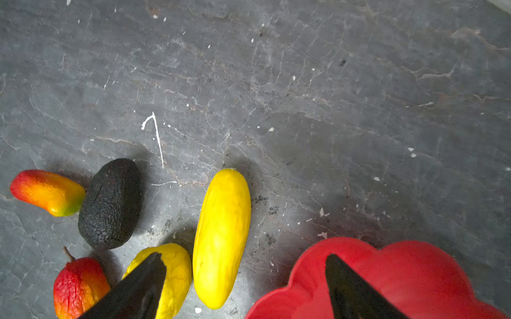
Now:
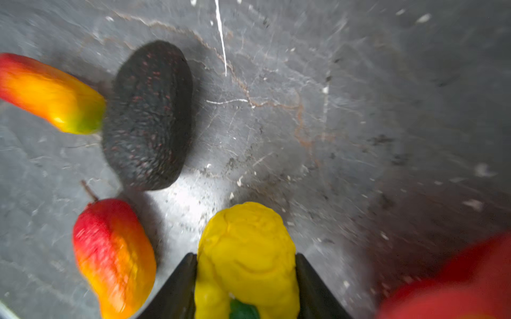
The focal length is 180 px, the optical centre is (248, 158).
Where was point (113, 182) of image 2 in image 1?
[86, 245]
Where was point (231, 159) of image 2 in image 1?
[168, 220]
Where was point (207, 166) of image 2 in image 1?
[152, 226]
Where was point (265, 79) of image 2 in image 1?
[186, 168]
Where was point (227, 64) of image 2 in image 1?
[164, 161]
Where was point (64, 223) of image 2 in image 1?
[47, 281]
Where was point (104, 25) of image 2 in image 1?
[88, 143]
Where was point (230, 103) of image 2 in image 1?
[166, 184]
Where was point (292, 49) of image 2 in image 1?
[201, 150]
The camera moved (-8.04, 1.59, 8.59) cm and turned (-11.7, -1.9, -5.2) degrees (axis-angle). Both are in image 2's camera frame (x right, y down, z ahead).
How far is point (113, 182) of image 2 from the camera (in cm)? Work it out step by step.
In image 1: (86, 245)
Lens distortion: small, but non-square pixels can throw off triangulation
Estimated depth ~ 15.4 cm
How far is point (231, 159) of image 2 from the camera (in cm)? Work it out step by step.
In image 1: (168, 220)
Lens distortion: small
With the camera's turn undone = (168, 220) rotated by (11.7, 1.9, 5.2) degrees = (175, 174)
Parallax in x = 175 - 231 = -56 px
Pixels from centre = 175 - 248 = -73 px
Depth = (focal length * move right - pixels from centre * move ahead) / parallax = (180 * (-8.04) - (-73) * 8.59) / (-56) = (-1447.2 - (-627.07)) / (-56) = -820.13 / (-56) = 14.6 cm
